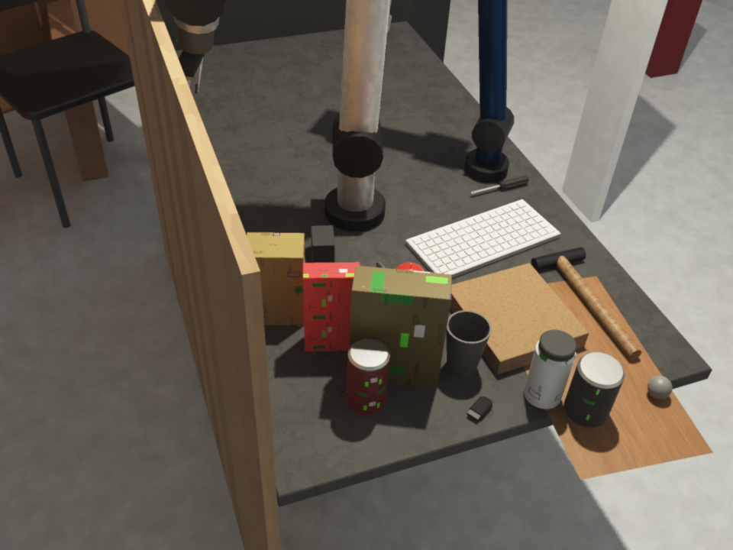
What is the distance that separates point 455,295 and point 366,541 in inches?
30.80

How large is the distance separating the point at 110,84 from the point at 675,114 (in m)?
2.37

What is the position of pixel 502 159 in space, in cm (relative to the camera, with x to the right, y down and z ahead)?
(31.0, -26.3, 177.0)

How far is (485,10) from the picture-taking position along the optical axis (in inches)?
59.95

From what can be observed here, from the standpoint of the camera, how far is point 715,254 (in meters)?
2.74

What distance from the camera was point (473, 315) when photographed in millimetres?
1320

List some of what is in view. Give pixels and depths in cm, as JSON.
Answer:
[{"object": "box", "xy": [280, 276], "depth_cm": 133.0}, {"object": "jar", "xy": [550, 369], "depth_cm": 122.7}]

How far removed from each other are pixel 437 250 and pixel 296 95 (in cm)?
68.8

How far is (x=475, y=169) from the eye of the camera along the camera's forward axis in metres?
1.74

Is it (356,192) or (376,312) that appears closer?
(376,312)

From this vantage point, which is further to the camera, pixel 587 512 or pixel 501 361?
pixel 587 512

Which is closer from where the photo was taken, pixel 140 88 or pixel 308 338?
pixel 308 338

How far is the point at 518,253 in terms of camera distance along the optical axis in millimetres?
1586

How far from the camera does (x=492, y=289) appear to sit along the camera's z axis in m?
1.45

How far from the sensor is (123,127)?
125.09 inches

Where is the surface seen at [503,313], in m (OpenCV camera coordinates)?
(0.248, 0.070, 1.409)

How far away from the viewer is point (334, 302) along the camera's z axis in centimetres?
129.2

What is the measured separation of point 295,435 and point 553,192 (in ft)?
2.80
